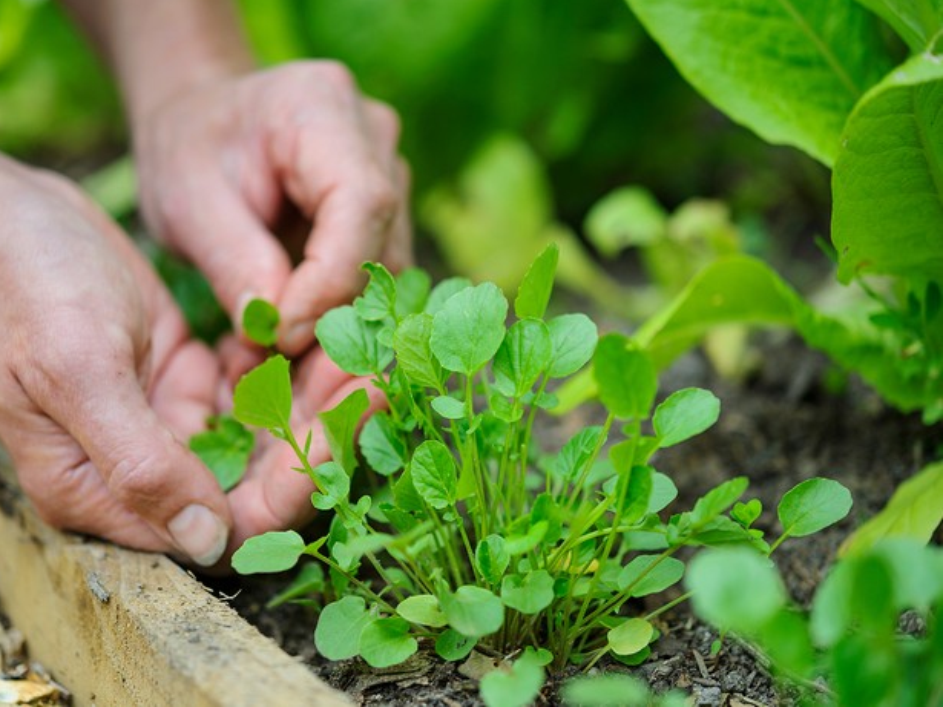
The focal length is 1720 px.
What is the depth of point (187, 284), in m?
0.658
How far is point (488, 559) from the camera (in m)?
0.464
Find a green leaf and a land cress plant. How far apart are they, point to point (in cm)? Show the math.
Green leaf: pixel (735, 589), depth ≈ 38.1 cm
Land cress plant: pixel (486, 482), depth ≈ 50.8 cm
Offset across the image ≈ 5.1 cm
Depth offset = 50.8 - 38.1 = 12.7 cm
Distance = sqrt(offset across the image^2 + depth offset^2) = sqrt(5.1^2 + 12.7^2) = 13.7 cm
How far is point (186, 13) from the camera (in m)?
0.714
